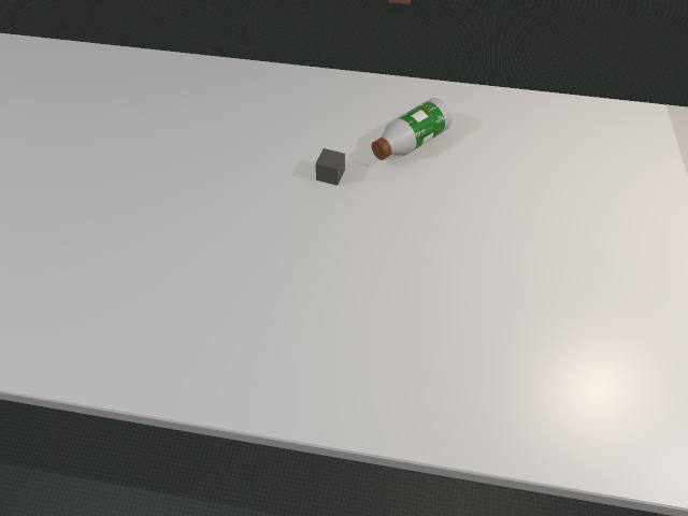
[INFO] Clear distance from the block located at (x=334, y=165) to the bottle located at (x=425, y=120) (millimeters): 46 millimeters
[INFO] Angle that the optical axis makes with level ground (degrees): 54°
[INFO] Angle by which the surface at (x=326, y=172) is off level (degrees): 89°
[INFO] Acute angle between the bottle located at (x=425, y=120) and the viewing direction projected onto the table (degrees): 49°
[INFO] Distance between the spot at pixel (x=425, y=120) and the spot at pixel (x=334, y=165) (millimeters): 155 millimeters
